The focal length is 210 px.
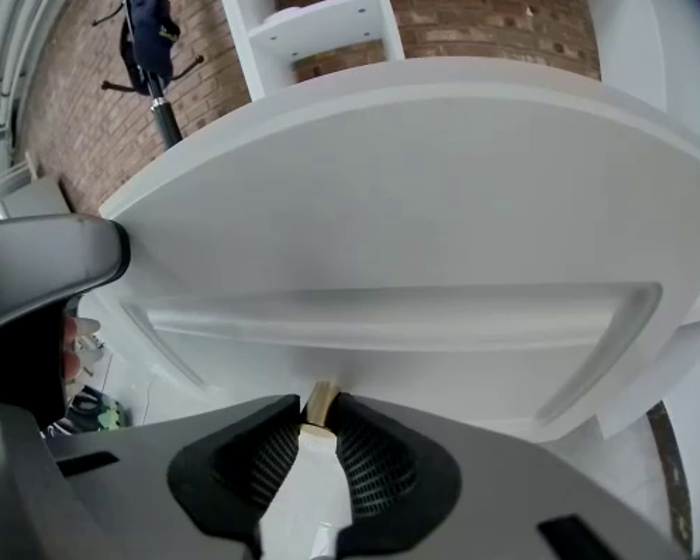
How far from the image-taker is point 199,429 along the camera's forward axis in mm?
53

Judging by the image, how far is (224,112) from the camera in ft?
1.93

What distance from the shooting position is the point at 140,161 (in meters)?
0.69

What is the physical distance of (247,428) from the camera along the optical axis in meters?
0.06

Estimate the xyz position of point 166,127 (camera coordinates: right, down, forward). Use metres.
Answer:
(-0.439, -0.395, 0.348)

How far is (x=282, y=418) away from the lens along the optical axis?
0.08 metres

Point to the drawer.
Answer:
[426,337]

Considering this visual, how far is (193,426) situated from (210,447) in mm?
15

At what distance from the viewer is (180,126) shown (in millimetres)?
608

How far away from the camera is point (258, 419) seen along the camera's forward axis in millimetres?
69

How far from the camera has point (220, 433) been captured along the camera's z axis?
54 millimetres

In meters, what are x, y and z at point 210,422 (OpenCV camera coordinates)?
(-0.051, 0.054, 0.059)
